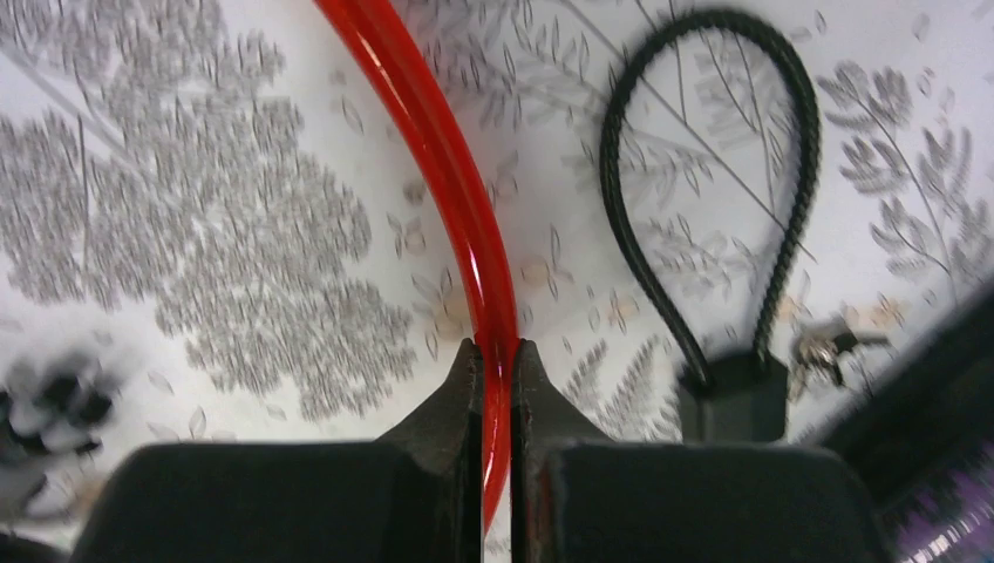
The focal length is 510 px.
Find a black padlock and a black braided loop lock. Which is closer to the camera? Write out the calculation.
Black padlock: at (733, 409), depth ≈ 16.2 cm
Black braided loop lock: at (771, 46), depth ≈ 12.7 cm
Compare the depths: 12.7 < 16.2
Closer to the camera: black braided loop lock
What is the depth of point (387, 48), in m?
0.11
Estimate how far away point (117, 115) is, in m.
0.11
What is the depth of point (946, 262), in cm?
17.1
